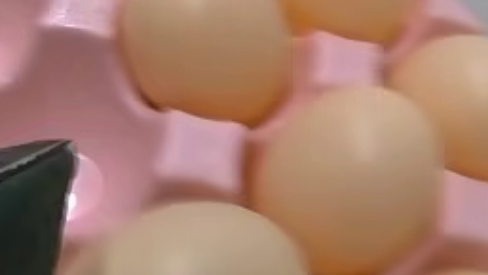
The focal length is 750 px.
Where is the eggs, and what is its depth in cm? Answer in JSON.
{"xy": [207, 33], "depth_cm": 16.5}
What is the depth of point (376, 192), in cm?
15.5
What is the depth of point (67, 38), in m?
0.173
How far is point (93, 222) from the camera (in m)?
0.165
